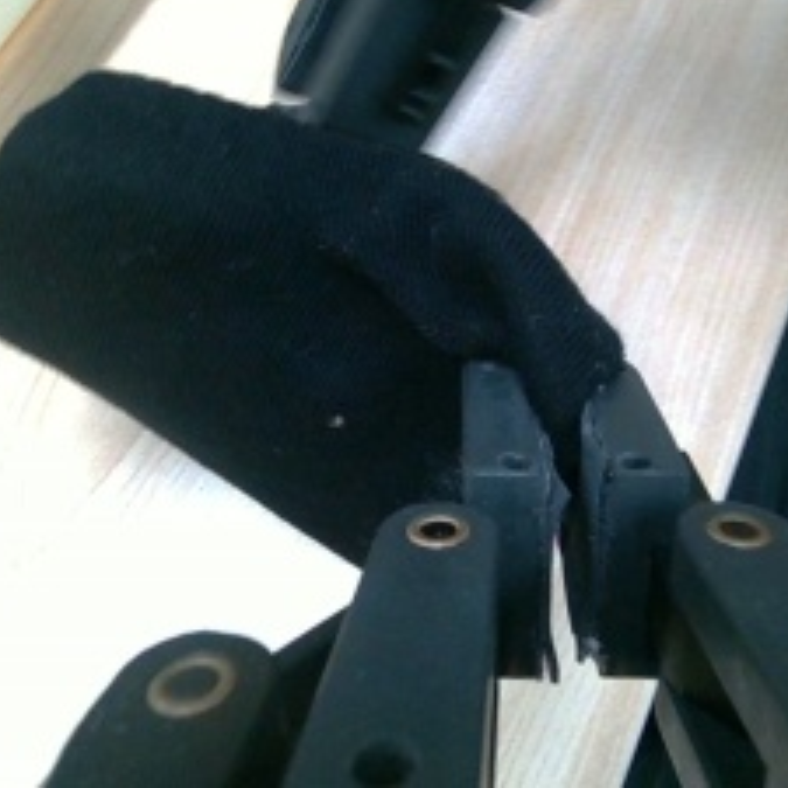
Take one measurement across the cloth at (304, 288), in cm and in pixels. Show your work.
True span ≈ 4.6 cm
Edges: (199, 459), (389, 153)
Span in pixels = sqrt((389 - 199)^2 + (459 - 153)^2) = 360 px
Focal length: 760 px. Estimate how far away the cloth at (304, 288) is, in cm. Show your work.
Distance from the camera = focal length * true span / span in pixels = 760 * 4.6 / 360 = 9.7 cm
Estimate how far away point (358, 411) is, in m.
0.094
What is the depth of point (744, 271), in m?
0.179
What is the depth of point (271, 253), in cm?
8.9
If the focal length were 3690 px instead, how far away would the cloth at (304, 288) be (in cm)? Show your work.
Distance from the camera = focal length * true span / span in pixels = 3690 * 4.6 / 360 = 47.1 cm
